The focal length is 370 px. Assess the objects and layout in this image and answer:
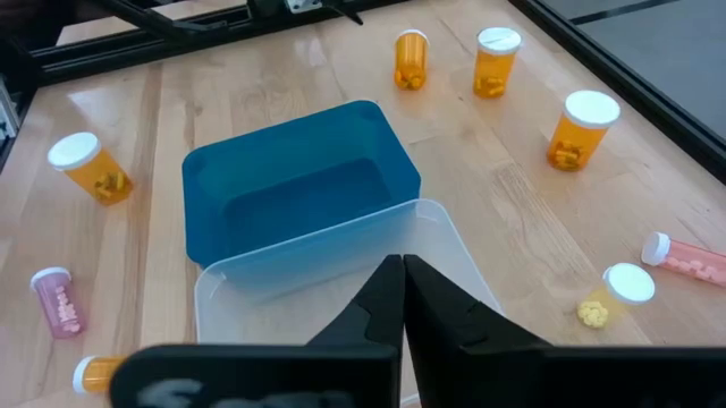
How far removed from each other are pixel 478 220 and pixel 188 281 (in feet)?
0.879

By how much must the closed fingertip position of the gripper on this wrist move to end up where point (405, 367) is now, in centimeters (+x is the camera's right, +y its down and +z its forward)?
(1.9, 10.0, 15.9)

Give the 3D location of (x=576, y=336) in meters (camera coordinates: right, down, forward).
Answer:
(0.159, 0.097, 0.272)

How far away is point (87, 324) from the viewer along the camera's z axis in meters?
0.311

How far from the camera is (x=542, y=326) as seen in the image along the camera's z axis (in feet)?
0.911

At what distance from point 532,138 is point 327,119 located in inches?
8.67

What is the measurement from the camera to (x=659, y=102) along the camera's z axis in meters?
0.384

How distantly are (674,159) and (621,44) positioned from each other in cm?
198.7

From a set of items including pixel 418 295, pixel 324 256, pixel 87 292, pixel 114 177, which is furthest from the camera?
pixel 114 177

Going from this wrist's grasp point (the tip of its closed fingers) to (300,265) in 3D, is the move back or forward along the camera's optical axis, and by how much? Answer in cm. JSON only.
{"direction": "forward", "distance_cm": 18.3}

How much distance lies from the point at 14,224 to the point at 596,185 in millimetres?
595

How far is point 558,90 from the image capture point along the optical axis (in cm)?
43.5

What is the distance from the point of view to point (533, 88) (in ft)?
1.440

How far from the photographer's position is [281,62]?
51.9cm

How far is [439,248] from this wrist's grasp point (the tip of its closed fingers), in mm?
191

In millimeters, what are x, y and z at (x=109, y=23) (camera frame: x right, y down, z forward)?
(-430, -308, 612)

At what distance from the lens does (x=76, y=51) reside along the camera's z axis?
55.1 cm

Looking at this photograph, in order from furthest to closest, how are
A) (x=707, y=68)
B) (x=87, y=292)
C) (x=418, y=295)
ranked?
(x=707, y=68)
(x=87, y=292)
(x=418, y=295)

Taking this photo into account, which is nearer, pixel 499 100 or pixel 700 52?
pixel 499 100

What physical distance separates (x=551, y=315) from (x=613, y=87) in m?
0.302

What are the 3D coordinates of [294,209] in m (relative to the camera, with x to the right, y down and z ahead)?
(-0.070, 0.003, 0.365)

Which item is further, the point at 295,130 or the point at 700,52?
the point at 700,52

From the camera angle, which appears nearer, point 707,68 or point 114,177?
point 114,177

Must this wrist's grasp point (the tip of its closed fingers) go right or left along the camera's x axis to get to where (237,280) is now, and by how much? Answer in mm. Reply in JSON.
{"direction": "left", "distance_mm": 107}

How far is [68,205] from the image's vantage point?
0.394 m

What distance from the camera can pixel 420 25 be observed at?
1.789 feet

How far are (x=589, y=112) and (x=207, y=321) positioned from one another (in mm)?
348
